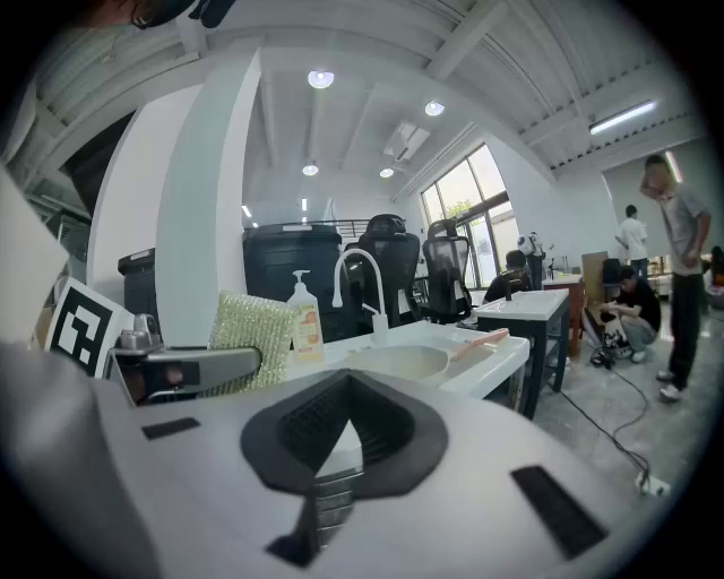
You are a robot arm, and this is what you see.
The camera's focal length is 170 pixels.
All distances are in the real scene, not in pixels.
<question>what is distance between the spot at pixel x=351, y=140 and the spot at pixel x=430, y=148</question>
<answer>~7.5 ft</answer>
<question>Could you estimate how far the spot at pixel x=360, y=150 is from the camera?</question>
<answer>~14.3 ft</answer>
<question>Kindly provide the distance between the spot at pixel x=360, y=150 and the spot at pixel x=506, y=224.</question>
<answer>~15.4 ft</answer>
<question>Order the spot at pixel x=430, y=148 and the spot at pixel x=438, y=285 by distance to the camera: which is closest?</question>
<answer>The spot at pixel x=438, y=285</answer>
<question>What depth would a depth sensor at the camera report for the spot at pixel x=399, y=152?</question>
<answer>~13.6 ft</answer>
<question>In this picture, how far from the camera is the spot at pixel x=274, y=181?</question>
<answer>~14.4 ft</answer>
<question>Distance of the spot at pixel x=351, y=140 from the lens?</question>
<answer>~13.0 ft</answer>
